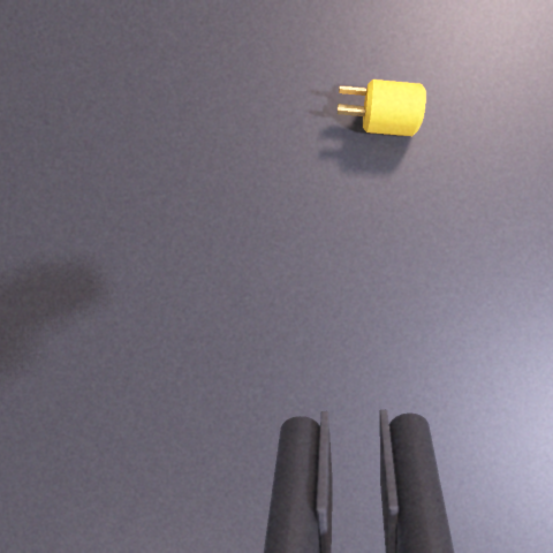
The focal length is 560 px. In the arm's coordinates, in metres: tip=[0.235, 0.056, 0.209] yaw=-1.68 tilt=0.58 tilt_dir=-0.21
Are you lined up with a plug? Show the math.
Plug: at (388, 106)
Going straight down, the gripper lands at: (331, 374)
Offset right in the picture ≈ 0.036 m
Offset up in the picture ≈ 0.149 m
Picture right, in the arm's axes = (cos(yaw), sin(yaw)) = (cos(-1.68), sin(-1.68)) = (-0.109, -0.994)
Picture up, in the arm's axes = (-sin(yaw), cos(yaw)) = (0.994, -0.109)
Move = offset right · picture right + offset up · picture up = 0.036 · (-0.109, -0.994) + 0.149 · (0.994, -0.109) = (0.144, -0.052) m
Target = tip + move = (0.235, 0.056) + (0.144, -0.052) = (0.379, 0.004) m
Length of the move = √(0.144² + (-0.052)²) = 0.153 m
Lined up (within 0.02 m)? 0.153 ≥ 0.02, so no
